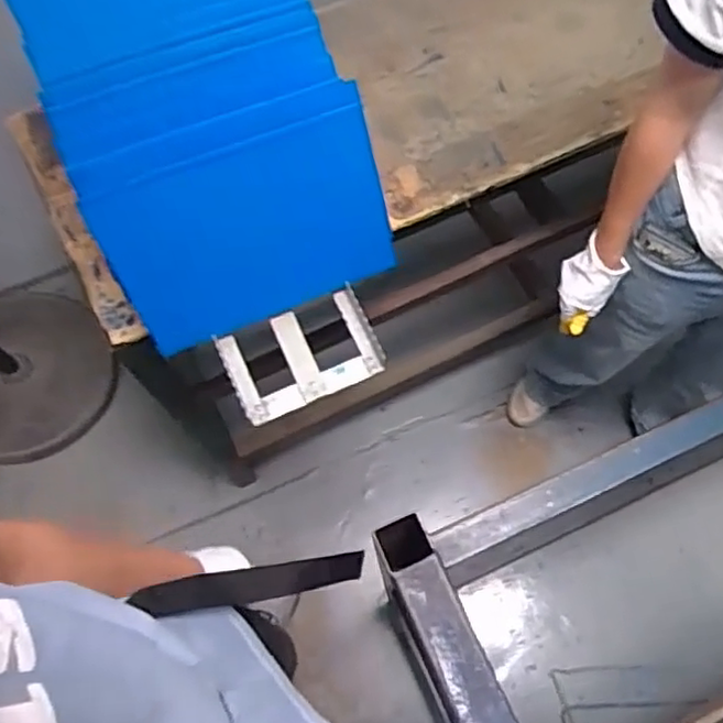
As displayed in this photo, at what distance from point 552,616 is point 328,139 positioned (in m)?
1.136

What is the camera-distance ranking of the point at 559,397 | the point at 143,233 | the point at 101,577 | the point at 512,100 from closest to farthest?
the point at 101,577 → the point at 143,233 → the point at 512,100 → the point at 559,397

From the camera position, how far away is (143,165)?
77.1 cm

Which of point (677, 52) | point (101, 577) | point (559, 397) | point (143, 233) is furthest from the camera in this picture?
point (559, 397)

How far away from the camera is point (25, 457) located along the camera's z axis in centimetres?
160.1

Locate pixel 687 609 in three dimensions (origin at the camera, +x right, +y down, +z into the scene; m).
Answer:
(0.691, 0.526, 1.413)

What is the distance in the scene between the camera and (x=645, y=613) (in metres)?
1.439

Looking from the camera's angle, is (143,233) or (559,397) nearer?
(143,233)

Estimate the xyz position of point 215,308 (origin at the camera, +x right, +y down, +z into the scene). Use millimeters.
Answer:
(-167, -60, 867)

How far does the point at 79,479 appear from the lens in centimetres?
159.8

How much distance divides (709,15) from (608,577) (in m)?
1.198

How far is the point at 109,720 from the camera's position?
37.6cm

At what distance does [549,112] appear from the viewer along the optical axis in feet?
3.492

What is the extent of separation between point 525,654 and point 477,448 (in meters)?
0.459

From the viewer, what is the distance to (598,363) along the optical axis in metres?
1.187

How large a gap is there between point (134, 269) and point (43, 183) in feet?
0.813

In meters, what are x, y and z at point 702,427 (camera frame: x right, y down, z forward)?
(0.467, 0.090, 0.923)

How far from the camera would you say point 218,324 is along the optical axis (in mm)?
873

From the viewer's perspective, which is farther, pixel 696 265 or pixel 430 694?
pixel 430 694

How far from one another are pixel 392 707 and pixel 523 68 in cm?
119.3

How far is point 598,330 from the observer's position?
1.155m

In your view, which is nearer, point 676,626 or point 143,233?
point 143,233

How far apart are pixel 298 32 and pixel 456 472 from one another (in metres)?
1.050
